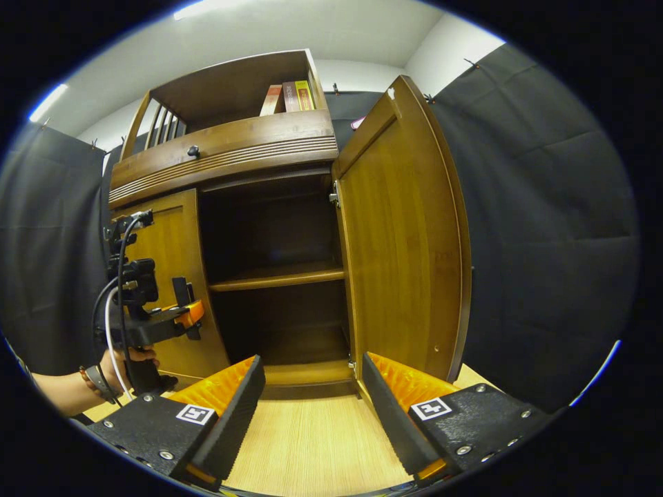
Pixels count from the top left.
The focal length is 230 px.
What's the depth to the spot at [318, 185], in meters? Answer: It's 0.459 m away.
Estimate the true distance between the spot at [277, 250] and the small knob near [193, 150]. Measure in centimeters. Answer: Looks like 41.3 cm.
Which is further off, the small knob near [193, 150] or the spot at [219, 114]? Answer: That would be the spot at [219, 114].
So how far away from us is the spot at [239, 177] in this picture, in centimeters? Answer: Maybe 34.5 cm.
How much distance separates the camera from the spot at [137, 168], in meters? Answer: 0.308 m.
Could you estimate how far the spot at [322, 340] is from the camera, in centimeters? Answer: 57.0 cm, roughly.
